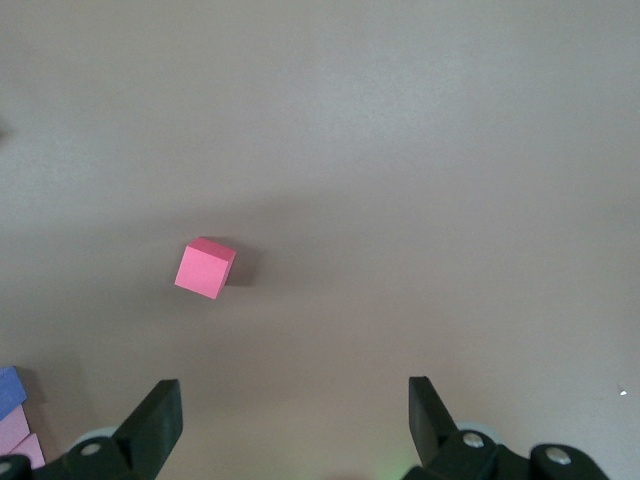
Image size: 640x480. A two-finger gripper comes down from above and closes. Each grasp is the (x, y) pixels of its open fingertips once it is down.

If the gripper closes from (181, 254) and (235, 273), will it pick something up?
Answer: Yes

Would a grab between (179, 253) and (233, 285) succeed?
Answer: Yes

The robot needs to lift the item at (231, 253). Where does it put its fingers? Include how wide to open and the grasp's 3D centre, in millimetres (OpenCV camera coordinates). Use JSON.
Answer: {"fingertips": [[180, 256], [234, 276]], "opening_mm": 80, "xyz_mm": [-163, 35, 548]}

